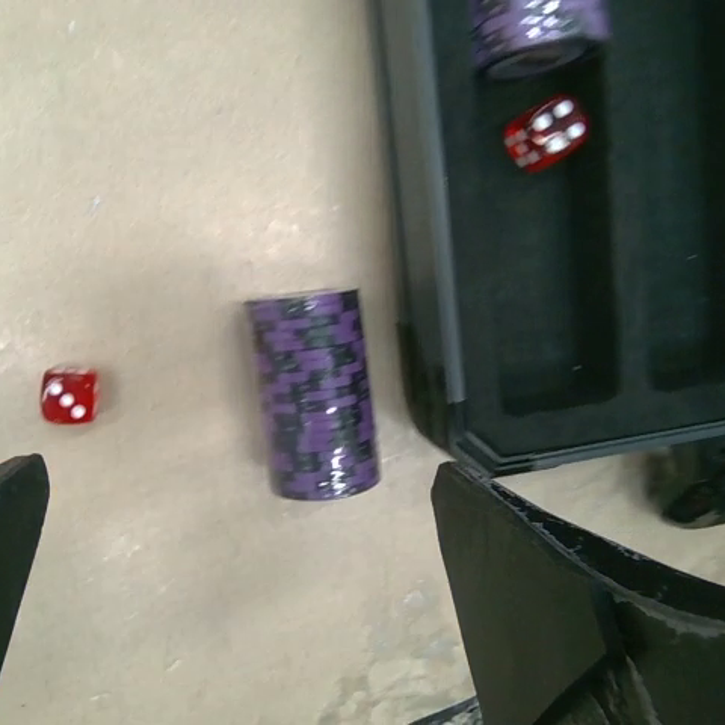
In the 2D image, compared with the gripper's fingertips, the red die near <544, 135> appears higher.
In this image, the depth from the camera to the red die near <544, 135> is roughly 198 mm.
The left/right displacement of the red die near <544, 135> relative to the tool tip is 91 mm right.
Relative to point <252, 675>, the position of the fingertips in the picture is higher.
